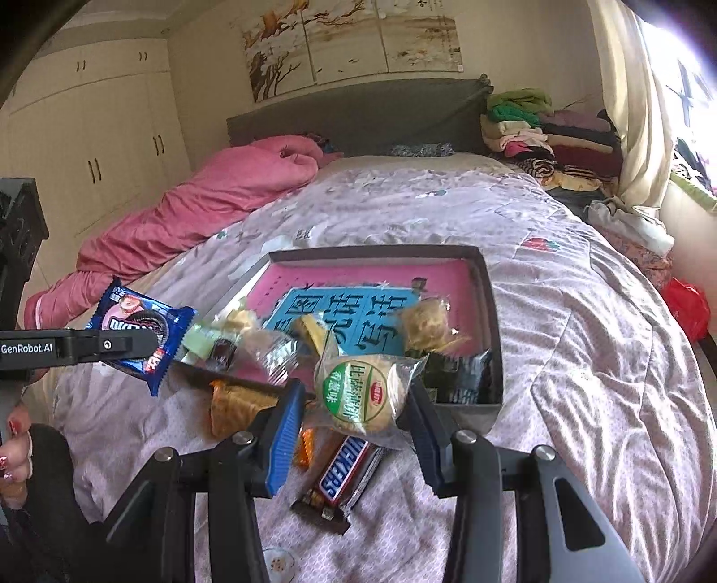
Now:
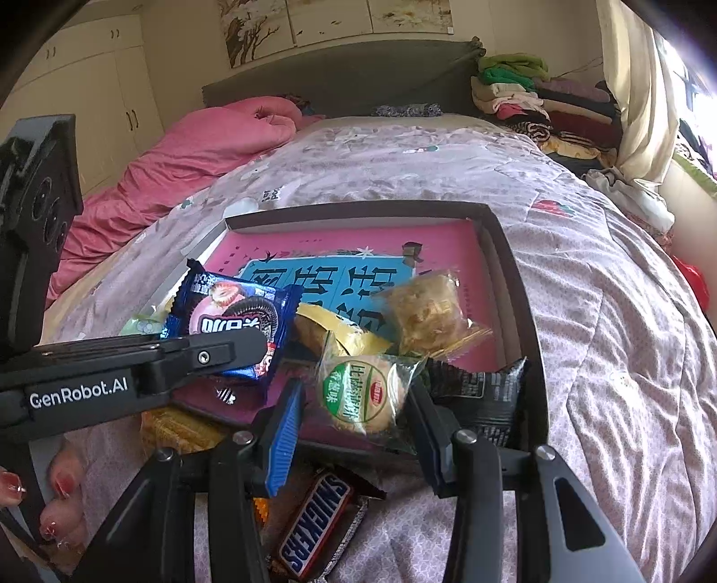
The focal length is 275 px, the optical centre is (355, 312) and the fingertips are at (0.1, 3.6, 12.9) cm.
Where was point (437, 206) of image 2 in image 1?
[439, 249]
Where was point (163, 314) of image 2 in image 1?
[225, 323]
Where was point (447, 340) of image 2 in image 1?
[437, 342]
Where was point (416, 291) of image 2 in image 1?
[418, 310]
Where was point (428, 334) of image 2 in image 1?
[424, 338]
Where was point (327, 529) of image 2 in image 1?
[356, 463]
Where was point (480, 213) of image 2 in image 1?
[472, 254]
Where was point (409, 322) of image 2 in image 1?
[412, 331]
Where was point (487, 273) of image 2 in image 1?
[475, 299]
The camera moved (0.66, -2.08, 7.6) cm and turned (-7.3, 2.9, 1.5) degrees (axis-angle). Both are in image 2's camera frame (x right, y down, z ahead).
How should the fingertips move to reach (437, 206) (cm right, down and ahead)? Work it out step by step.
Match in image 1: (439, 249)
Lens distortion: too large to triangulate
Depth by eye ~ 24.3 cm
Right of the camera ~ 7.9 cm
Down from the camera ~ -10.2 cm
From the fingertips = (right, down, depth) - fingertips = (7.9, -10.2, 24.3) - (0.1, 3.6, 12.9) = (7.8, -13.8, 11.4) cm
Between the fingers? no
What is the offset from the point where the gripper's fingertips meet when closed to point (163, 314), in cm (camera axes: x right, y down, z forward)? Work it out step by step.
Match in image 1: (225, 323)
Lens distortion: too large to triangulate
Depth by eye ~ 19.4 cm
Right of the camera ~ -16.4 cm
Down from the camera ~ 0.1 cm
From the fingertips = (right, down, depth) - fingertips = (-16.4, 0.1, 19.4) - (0.1, 3.6, 12.9) = (-16.5, -3.5, 6.5) cm
Between the fingers? no
